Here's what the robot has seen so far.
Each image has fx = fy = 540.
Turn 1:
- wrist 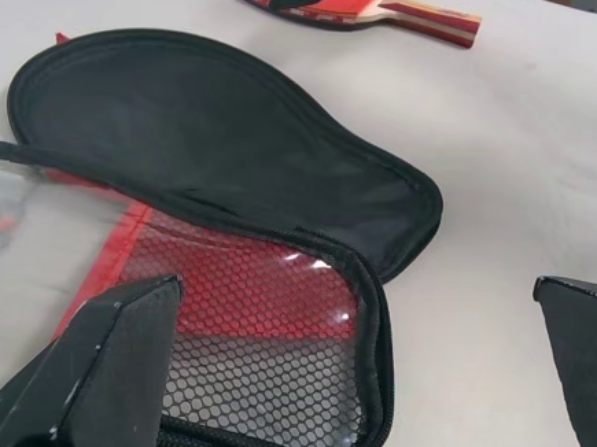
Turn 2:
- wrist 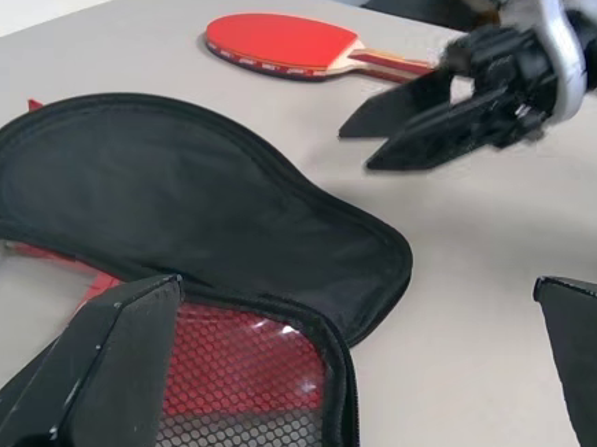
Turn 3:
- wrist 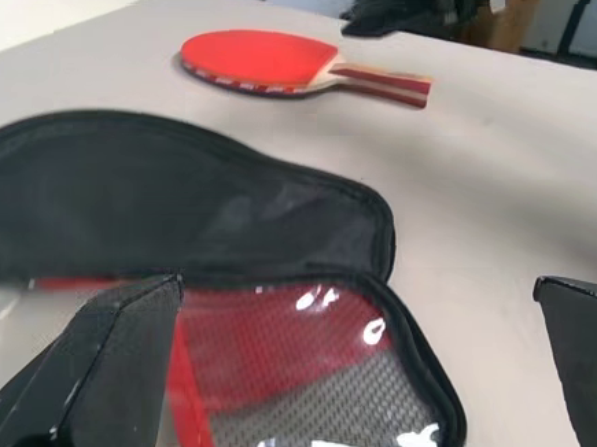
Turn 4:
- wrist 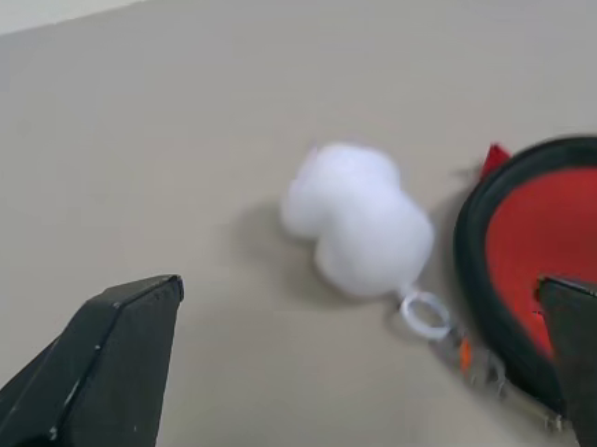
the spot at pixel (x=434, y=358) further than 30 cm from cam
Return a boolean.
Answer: false
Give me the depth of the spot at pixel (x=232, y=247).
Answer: Roughly 23.6 cm from the viewpoint.
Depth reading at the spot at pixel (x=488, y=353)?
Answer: Looks like 19.1 cm.
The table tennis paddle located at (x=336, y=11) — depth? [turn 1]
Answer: Depth: 50.8 cm.
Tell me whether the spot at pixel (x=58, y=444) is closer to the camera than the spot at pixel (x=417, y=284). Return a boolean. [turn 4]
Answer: true
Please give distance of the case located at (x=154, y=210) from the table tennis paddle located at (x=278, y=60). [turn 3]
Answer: About 28.9 cm, straight-line.
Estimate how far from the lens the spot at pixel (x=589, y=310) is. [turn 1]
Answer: Around 8.4 cm.
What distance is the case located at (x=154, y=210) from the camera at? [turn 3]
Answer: 33.5 cm or so.
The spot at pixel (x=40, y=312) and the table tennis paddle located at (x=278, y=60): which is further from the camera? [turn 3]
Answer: The table tennis paddle located at (x=278, y=60) is further away.
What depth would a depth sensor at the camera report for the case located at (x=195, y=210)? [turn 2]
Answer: I'd estimate 32.2 cm.
